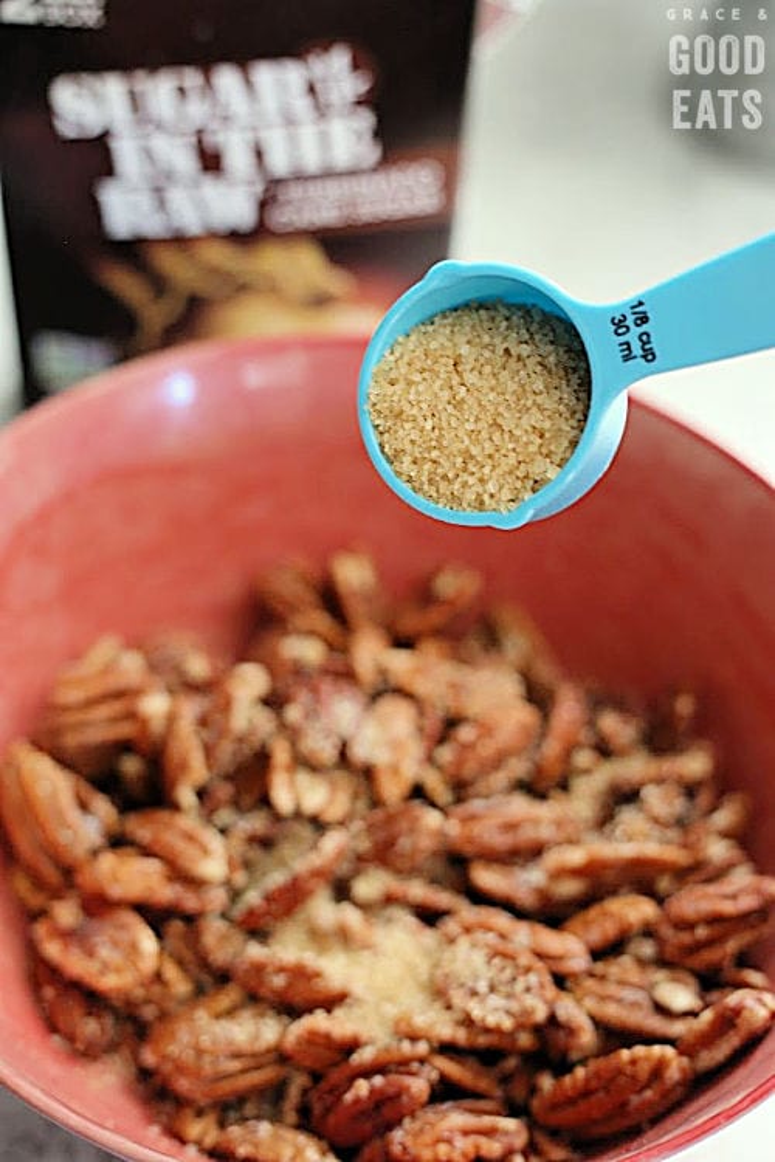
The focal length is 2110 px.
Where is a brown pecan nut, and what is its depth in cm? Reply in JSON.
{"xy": [613, 1091], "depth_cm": 40.8}
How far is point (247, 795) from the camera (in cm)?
47.5
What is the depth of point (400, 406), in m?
0.413
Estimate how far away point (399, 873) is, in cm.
46.2
